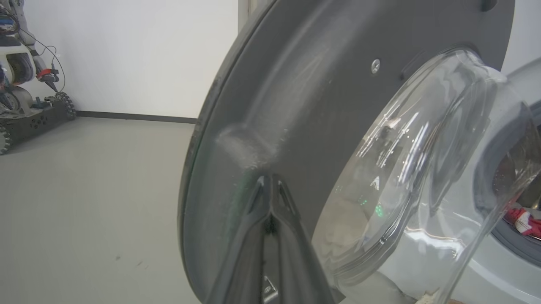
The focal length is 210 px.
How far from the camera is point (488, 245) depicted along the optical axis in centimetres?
40.7

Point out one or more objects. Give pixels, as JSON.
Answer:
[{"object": "washing machine door", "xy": [296, 105]}]
